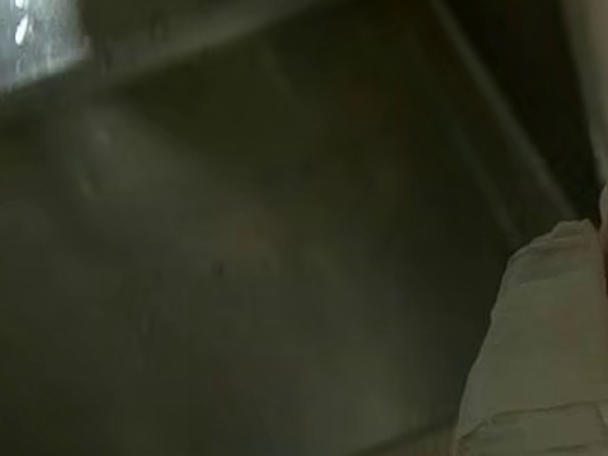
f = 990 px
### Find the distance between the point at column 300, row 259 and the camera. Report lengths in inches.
12.2 inches

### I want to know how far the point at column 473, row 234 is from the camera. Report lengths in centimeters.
29.0 centimeters

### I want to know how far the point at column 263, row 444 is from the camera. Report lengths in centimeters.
27.0 centimeters

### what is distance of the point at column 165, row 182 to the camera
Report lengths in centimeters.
35.5 centimeters

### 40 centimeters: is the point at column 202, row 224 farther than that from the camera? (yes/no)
No

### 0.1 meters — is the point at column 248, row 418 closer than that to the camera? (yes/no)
No

